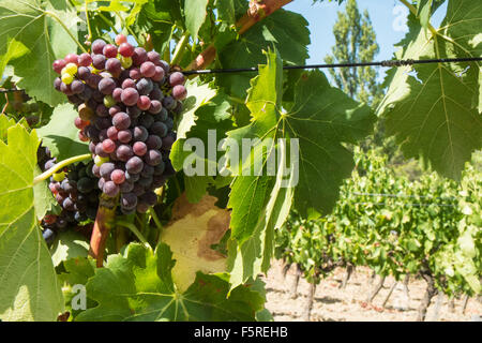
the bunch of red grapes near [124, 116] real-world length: 16 centimetres
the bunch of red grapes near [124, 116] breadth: 10 centimetres
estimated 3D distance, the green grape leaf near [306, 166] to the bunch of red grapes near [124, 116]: 19 centimetres
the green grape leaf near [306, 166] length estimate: 22 centimetres
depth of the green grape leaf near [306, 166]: 75 centimetres
